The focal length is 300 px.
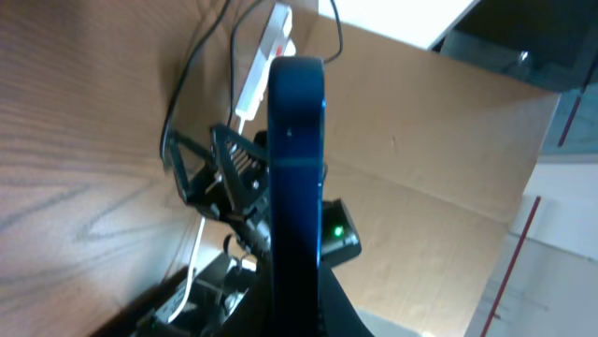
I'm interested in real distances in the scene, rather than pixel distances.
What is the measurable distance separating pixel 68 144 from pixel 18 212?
52mm

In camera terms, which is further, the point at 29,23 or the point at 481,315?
the point at 481,315

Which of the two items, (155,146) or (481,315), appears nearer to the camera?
(155,146)

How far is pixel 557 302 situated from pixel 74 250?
3880mm

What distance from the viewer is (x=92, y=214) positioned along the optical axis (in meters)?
0.266

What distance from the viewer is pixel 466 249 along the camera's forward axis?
92.3 centimetres

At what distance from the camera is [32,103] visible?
17.5 cm

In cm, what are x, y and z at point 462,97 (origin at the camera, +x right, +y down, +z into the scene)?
(48.9, -21.5, 91.3)

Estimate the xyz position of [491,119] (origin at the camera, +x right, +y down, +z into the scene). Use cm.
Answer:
(57.0, -14.9, 90.7)

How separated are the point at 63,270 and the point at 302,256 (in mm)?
290

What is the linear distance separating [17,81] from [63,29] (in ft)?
0.130

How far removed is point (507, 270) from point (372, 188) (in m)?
3.289

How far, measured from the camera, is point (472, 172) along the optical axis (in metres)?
0.917

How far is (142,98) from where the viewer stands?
0.274 meters

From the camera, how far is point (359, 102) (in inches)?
37.08

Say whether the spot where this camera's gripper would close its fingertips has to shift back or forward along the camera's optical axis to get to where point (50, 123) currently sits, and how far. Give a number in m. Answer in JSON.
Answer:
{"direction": "forward", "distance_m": 0.097}

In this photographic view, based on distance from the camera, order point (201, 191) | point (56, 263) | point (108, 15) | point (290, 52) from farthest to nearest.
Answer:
point (290, 52) > point (201, 191) > point (56, 263) > point (108, 15)

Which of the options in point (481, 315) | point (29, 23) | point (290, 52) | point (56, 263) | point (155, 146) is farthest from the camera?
point (481, 315)

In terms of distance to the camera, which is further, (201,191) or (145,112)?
(201,191)

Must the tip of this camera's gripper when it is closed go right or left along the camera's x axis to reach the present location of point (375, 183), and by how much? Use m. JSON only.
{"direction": "right", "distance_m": 0.230}

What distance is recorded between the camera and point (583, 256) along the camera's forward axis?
2.498 meters

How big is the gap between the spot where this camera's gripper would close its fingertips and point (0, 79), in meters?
0.184

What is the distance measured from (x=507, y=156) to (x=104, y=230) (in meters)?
1.020

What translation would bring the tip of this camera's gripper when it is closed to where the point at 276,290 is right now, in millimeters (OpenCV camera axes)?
(-4, -8, -32)

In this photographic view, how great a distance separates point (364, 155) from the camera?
0.947 m

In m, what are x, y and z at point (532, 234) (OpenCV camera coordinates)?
(2.310, 0.654, 3.009)

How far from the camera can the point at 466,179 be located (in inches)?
36.17
